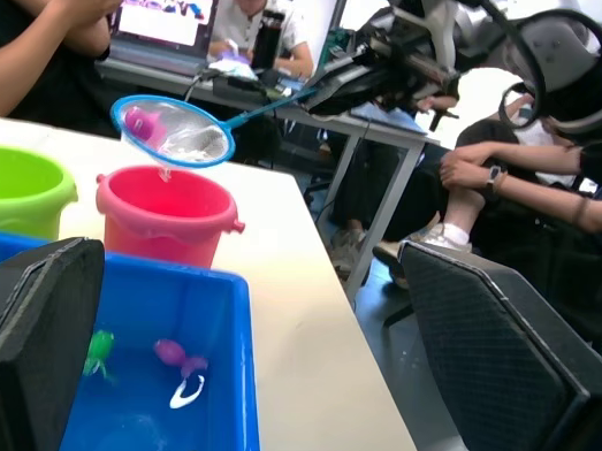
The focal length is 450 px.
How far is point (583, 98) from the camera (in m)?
0.333
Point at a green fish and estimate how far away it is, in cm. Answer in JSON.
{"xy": [104, 341], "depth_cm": 29.5}
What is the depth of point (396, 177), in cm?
132.7
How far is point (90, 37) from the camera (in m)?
0.972
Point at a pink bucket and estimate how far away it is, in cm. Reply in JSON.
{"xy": [173, 220], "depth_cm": 32.5}
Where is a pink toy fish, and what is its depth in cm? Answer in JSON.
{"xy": [169, 352], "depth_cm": 30.3}
